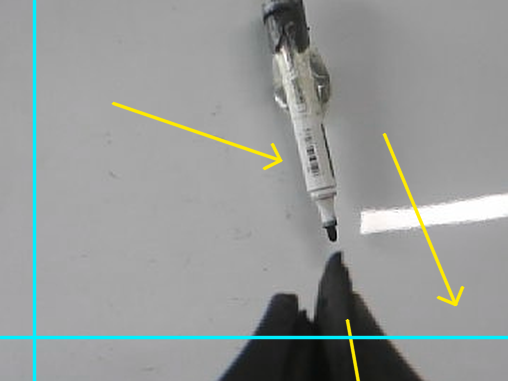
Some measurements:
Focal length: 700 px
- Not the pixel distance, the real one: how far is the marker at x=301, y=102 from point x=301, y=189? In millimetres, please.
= 47
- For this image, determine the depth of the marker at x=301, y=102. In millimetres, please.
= 338
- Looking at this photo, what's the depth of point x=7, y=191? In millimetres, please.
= 372
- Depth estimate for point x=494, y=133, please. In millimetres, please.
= 353
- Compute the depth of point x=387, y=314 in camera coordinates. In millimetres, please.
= 347
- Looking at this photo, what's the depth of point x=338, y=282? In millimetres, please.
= 120
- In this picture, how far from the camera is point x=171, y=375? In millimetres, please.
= 354
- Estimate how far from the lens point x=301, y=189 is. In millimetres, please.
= 360
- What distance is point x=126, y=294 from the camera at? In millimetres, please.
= 360
